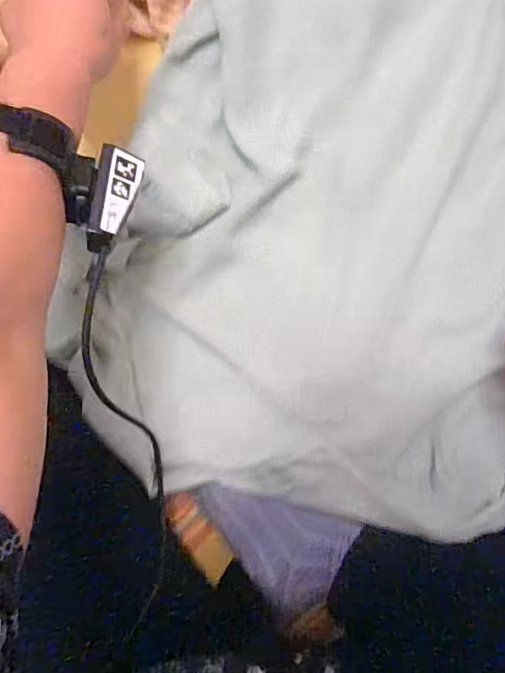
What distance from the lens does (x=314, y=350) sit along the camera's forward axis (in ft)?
1.557

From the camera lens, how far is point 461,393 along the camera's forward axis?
1.516ft

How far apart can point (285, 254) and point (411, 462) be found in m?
0.236

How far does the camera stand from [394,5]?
0.434 metres

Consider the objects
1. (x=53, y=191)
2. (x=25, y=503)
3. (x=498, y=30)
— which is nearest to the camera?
(x=25, y=503)

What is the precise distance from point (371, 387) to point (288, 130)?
0.849 ft

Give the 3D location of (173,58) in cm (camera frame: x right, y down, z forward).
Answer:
(-6.8, -25.4, 45.0)

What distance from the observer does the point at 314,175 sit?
464mm

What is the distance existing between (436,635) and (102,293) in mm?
459

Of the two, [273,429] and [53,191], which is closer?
[53,191]

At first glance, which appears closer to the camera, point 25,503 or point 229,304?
point 25,503

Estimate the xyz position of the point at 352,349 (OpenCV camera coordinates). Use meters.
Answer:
(0.100, 0.011, 0.471)

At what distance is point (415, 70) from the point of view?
44.2cm

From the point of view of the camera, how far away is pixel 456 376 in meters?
0.460

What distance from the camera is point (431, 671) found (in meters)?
0.472

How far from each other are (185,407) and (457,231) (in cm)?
30.9

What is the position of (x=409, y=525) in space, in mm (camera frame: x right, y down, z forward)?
(154, 181, 471)

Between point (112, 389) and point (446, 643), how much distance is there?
40.0 cm

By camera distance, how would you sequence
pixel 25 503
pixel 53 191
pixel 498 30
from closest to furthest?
pixel 25 503
pixel 53 191
pixel 498 30

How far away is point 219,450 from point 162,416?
0.201 ft

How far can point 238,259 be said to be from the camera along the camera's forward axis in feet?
1.546

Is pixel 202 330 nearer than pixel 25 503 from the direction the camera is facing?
No

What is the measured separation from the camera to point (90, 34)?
0.350m
